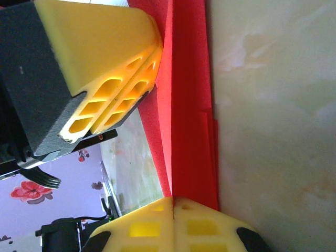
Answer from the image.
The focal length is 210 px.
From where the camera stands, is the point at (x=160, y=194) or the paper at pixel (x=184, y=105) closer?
The paper at pixel (x=184, y=105)
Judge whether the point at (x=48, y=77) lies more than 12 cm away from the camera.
No
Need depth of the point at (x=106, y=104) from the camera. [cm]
~9.2 cm
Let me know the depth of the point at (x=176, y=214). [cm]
~7.4 cm
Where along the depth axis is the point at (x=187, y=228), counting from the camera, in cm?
~6.5 cm
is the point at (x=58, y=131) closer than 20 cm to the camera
Yes
